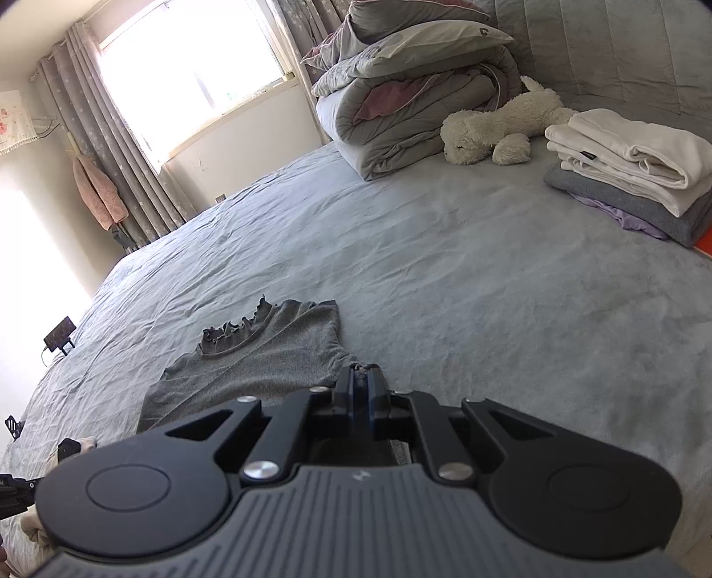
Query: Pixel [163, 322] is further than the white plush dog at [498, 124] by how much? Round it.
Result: 0.1 m
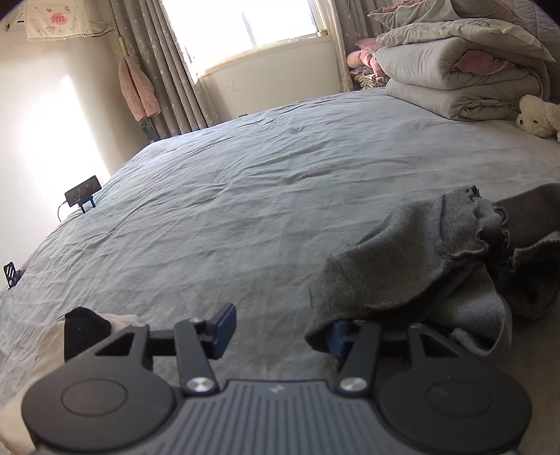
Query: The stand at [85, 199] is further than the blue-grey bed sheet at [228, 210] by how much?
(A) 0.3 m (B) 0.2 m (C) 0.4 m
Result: (C)
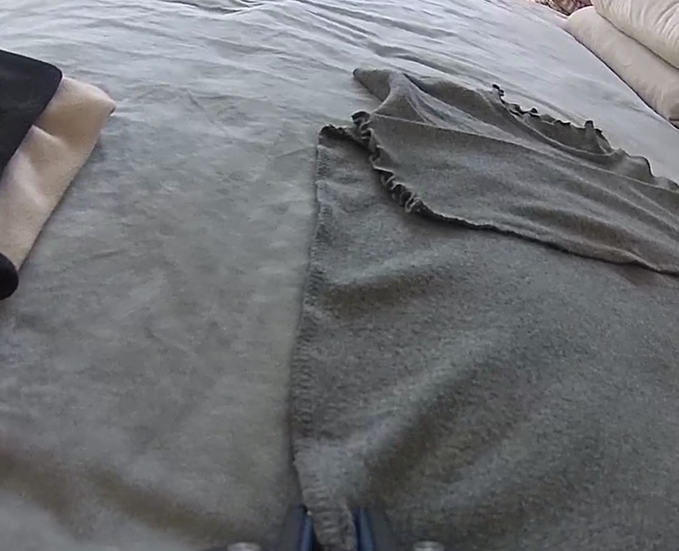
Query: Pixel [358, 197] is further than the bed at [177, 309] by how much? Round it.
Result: 0.1 m
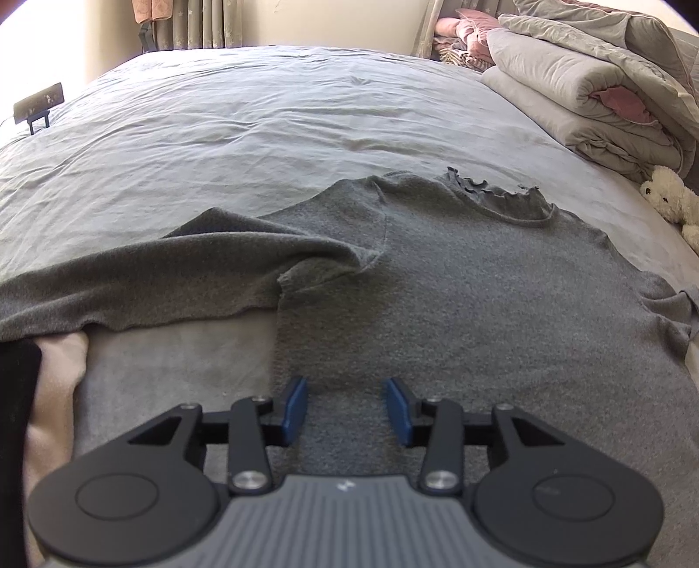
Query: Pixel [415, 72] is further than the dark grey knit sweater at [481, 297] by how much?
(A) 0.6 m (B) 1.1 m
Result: (A)
